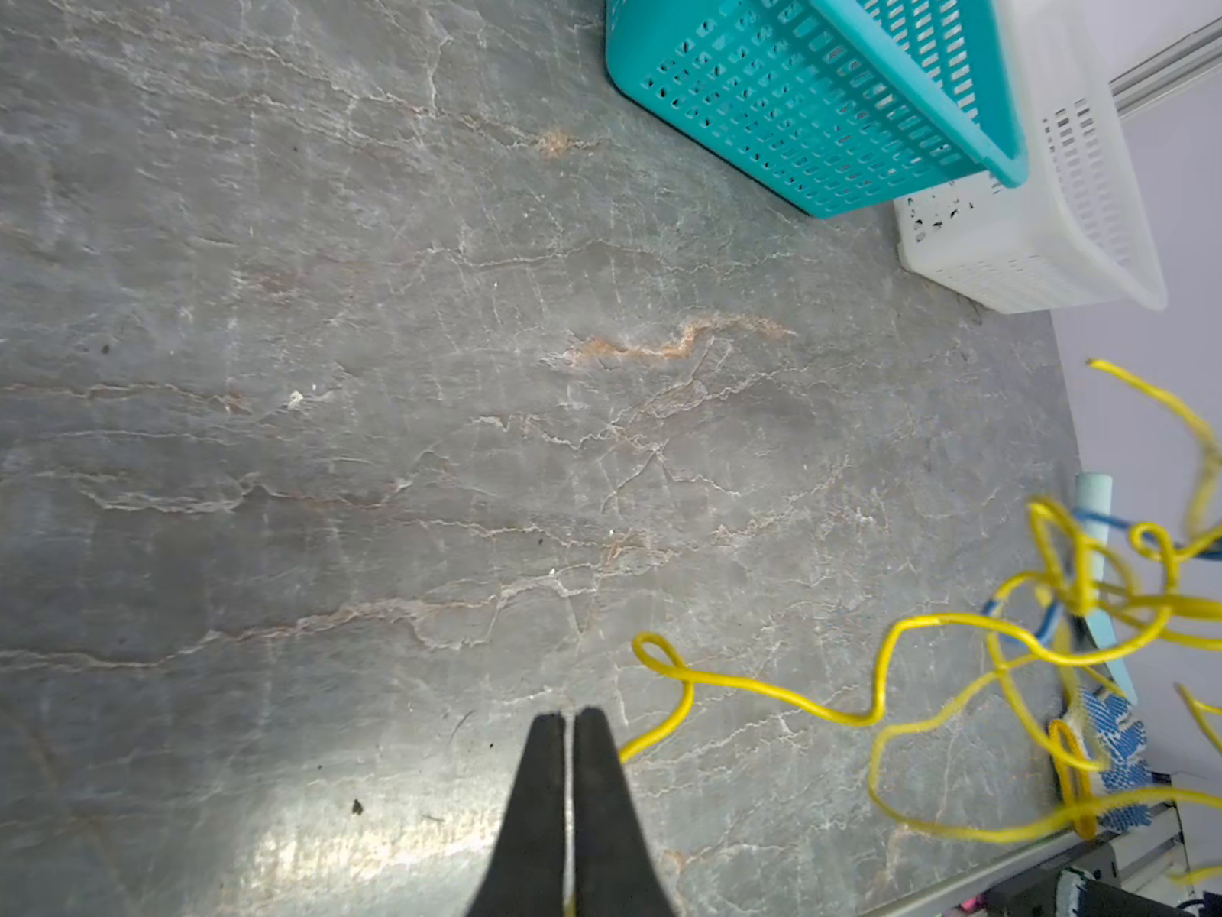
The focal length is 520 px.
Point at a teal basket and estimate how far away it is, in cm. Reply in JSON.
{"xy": [850, 100], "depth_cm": 25.5}
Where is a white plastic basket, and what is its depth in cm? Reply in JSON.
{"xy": [1049, 243], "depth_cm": 33.9}
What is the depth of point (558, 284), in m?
0.238
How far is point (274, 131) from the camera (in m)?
0.186
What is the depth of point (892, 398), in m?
0.377
